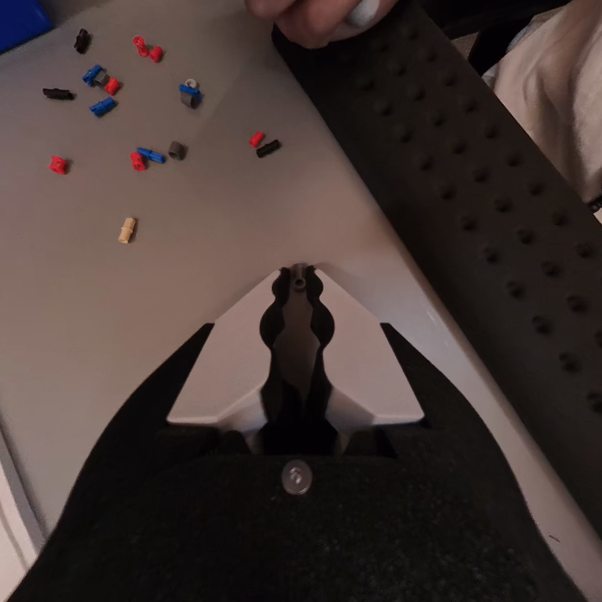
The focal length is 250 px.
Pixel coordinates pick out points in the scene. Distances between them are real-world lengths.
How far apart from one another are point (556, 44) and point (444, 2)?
3.93 inches

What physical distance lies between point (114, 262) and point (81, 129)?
0.10 meters

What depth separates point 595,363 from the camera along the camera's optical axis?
0.13 m

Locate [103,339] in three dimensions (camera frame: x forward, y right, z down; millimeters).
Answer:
(142, -111, 22)

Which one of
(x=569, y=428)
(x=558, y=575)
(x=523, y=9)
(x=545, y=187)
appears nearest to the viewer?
(x=558, y=575)

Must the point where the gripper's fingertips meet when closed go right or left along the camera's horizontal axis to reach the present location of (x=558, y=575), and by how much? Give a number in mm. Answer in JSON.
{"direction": "right", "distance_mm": 42}

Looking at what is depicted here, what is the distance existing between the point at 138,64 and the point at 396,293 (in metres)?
0.24

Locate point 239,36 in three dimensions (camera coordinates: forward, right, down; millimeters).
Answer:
(188, -46, -197)

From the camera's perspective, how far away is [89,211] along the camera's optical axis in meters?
0.16

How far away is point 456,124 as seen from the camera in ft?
0.50

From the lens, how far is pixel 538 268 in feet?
0.45

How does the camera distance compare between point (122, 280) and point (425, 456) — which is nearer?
point (425, 456)

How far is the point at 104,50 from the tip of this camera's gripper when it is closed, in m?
0.22

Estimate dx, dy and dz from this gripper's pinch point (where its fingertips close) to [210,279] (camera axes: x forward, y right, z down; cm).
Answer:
(-0.1, -5.4, 0.2)

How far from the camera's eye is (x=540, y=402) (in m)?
0.13

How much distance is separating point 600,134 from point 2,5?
37.7cm

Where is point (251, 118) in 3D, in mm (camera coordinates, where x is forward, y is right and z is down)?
(174, -34, -126)

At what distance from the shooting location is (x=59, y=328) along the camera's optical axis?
0.14 metres

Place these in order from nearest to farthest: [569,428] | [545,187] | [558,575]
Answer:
[558,575], [569,428], [545,187]

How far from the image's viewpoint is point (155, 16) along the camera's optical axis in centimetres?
19.0

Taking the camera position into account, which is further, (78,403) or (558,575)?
(78,403)

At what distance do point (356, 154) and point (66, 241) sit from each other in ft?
0.61

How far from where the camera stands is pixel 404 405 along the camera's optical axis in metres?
0.07

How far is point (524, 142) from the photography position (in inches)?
5.97

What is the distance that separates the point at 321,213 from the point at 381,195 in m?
0.04

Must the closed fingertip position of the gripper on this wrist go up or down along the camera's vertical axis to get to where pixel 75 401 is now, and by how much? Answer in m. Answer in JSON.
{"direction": "down", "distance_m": 0.068}
